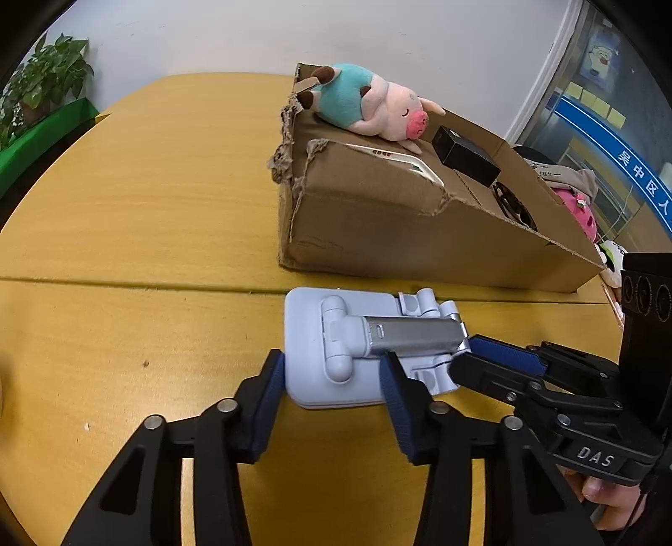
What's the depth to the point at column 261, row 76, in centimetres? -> Roughly 50.5 cm
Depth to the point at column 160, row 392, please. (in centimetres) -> Roughly 9.7 cm
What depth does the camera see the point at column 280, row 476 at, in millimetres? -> Roughly 93 mm
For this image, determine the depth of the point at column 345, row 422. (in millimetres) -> Roughly 115 mm
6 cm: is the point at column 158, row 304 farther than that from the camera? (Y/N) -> Y
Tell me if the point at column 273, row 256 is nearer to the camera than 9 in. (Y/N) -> Y
